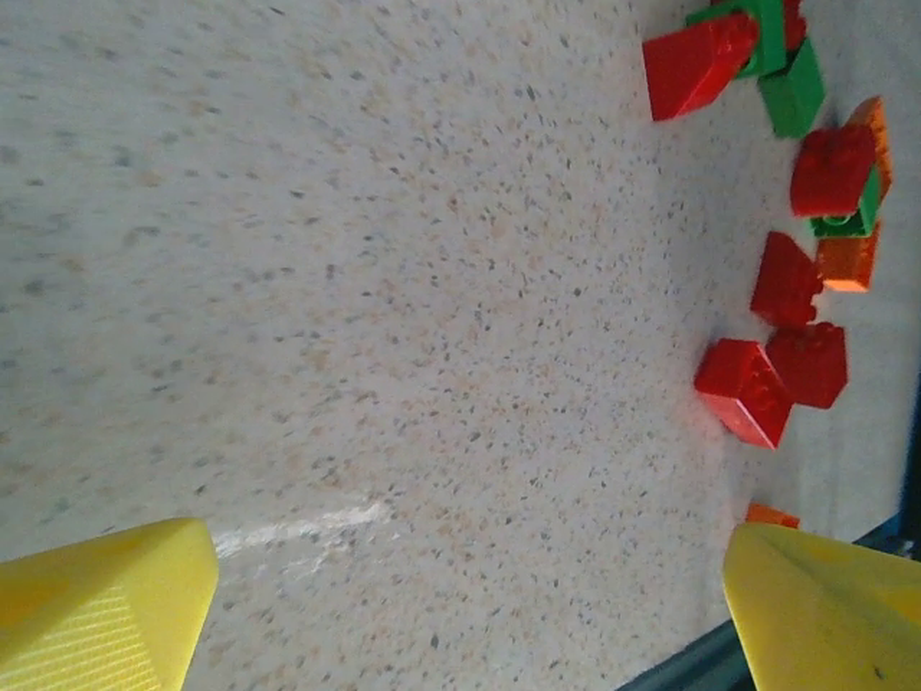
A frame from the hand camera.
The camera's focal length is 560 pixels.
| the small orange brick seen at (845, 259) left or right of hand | Right. |
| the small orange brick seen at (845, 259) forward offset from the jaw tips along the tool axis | 27 centimeters. |
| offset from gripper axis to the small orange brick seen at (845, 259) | Right: 24 centimeters, down: 4 centimeters. |
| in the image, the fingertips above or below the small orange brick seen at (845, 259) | Below. |
